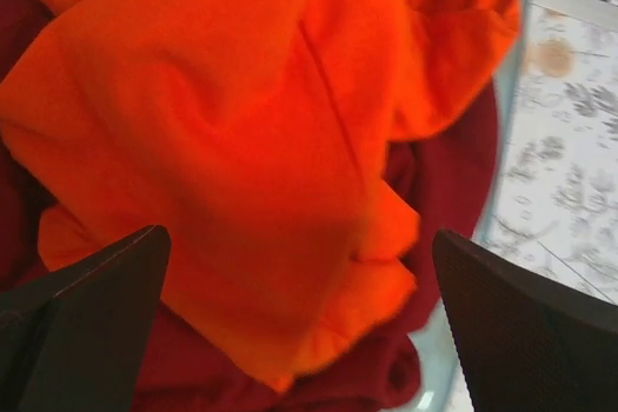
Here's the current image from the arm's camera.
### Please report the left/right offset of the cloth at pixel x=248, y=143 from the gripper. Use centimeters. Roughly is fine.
Left: 2 cm.

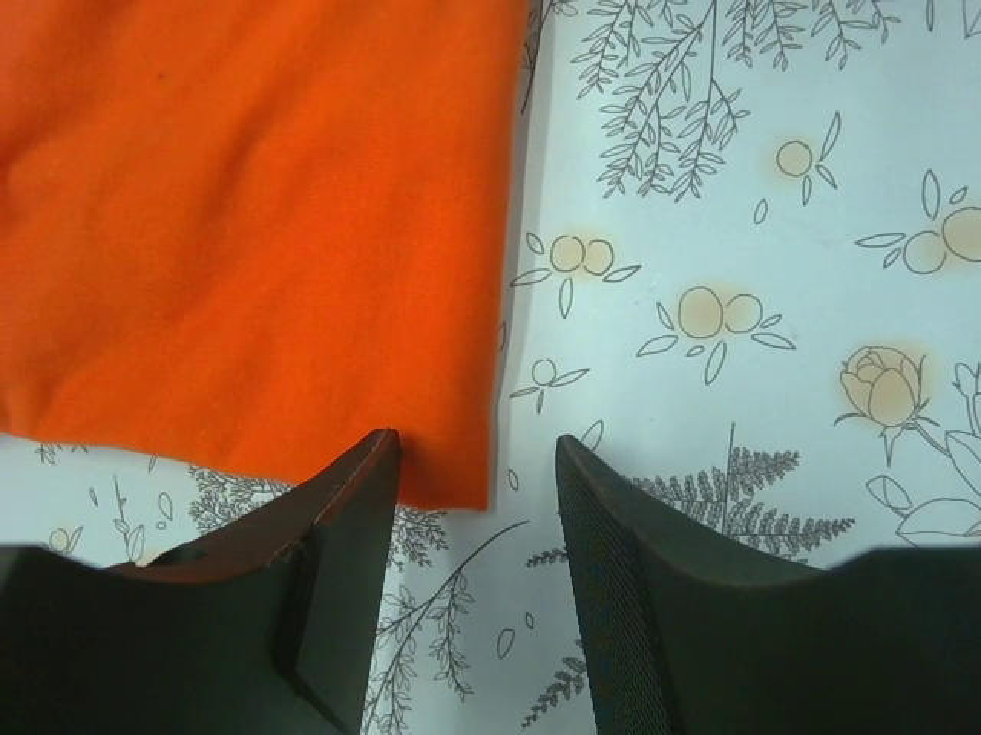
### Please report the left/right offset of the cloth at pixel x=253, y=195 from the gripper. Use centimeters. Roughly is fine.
Left: 6 cm.

